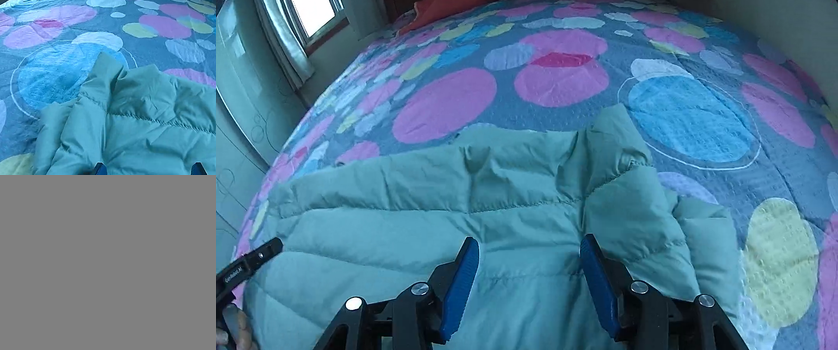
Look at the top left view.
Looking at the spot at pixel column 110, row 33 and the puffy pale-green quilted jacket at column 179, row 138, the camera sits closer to the puffy pale-green quilted jacket at column 179, row 138.
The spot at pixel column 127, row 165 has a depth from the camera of 5 inches.
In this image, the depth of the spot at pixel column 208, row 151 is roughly 5 inches.
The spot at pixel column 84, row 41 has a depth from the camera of 12 inches.
